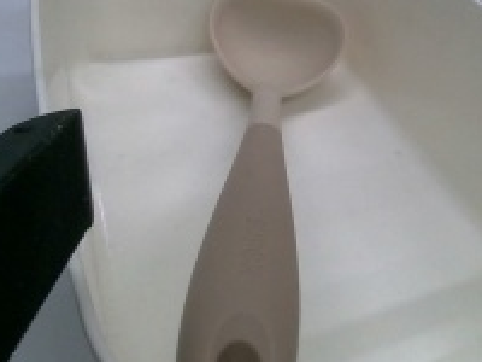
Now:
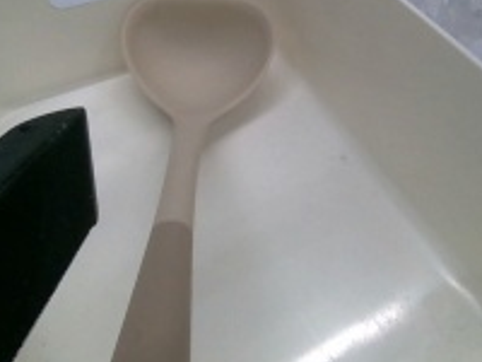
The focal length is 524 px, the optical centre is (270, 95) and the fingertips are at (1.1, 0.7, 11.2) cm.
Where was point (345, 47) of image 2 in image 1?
[414, 48]
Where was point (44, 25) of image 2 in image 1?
out of view
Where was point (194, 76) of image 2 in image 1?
[270, 59]
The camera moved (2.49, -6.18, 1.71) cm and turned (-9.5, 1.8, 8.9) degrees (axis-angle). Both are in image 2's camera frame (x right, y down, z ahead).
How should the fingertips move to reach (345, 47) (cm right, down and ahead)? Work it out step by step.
Match in image 1: (414, 48)
Lens distortion: small
Corrected for the turn = (414, 48) rotated by (9.5, -1.8, -8.9) degrees = (385, -62)
Shift in y = -62 - 47 = -109 px
Pixels from centre = -62 - 95 = -157 px
Depth = (focal length * move down - pixels from centre * move ahead) / shift = (524 * (-6.18) - (-157) * 1.71) / (-109) = (-3238.32 - (-268.47)) / (-109) = -2969.85 / (-109) = 27.2 cm
Right of the camera = (x - centre x) * depth / focal length = (345 - 270) * 27.2 / 524 = 3.9 cm
Down from the camera = (y - centre y) * depth / focal length = (47 - 95) * 27.2 / 524 = -2.5 cm
From the fingertips = (right, down, depth) - fingertips = (3.9, -2.5, 27.2) - (1.1, 0.7, 11.2) = (2.8, -3.2, 16.0) cm
If I closed now, would that point be between the fingertips? no
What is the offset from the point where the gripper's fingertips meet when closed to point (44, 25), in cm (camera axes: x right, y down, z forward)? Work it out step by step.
Match in image 1: out of view, so can't triangulate
Estimated depth: about 28.0 cm
Right of the camera = (x - centre x) * depth / focal length = (44 - 270) * 28.0 / 524 = -12.1 cm
Down from the camera = (y - centre y) * depth / focal length = (25 - 95) * 28.0 / 524 = -3.7 cm
From the fingertips = (right, down, depth) - fingertips = (-12.1, -3.7, 28.0) - (1.1, 0.7, 11.2) = (-13.2, -4.4, 16.8) cm
If I closed now, would that point be between the fingertips? no
